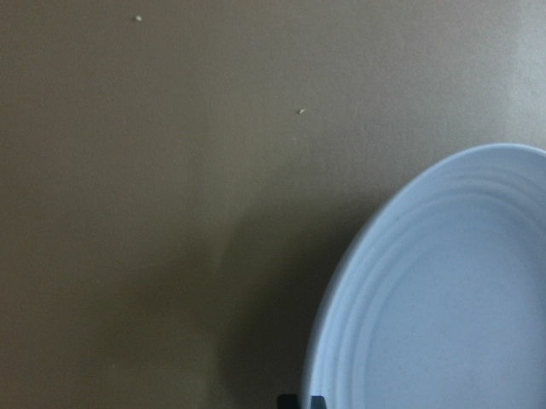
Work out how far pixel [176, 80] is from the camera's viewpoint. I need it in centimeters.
Approximately 16.7 cm.
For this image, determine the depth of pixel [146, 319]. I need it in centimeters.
Approximately 16.5 cm.
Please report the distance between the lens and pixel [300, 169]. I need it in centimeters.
Approximately 18.9 cm.
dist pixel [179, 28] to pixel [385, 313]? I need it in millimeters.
Approximately 163 mm.
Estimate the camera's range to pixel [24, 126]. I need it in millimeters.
Approximately 148 mm.
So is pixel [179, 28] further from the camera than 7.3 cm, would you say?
Yes.
